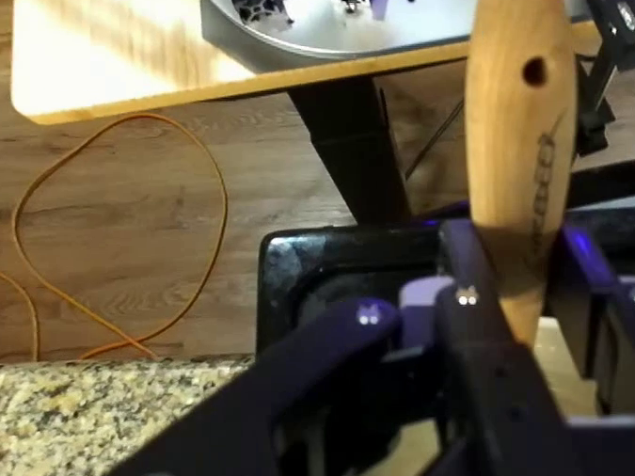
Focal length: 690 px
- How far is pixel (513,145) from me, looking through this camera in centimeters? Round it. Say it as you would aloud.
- Fifteen centimetres
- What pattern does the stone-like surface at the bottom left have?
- Speckled, like granite
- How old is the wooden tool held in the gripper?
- I can't tell its age from this photo.
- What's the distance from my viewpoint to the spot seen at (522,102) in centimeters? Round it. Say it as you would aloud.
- Fourteen centimetres
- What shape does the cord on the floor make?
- It makes a large, uneven loop.
